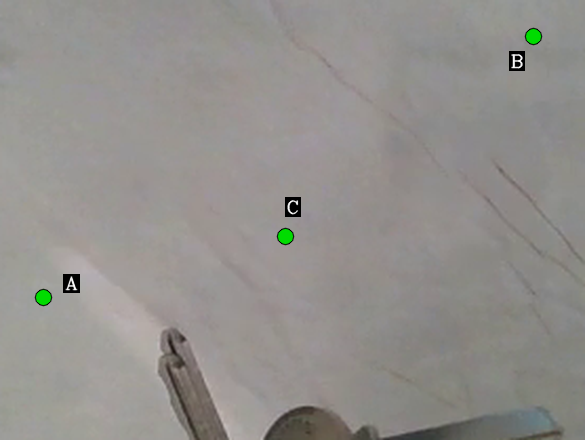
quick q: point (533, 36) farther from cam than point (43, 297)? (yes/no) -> No.
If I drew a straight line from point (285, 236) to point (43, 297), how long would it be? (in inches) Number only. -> 1.8
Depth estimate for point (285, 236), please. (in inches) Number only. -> 5.1
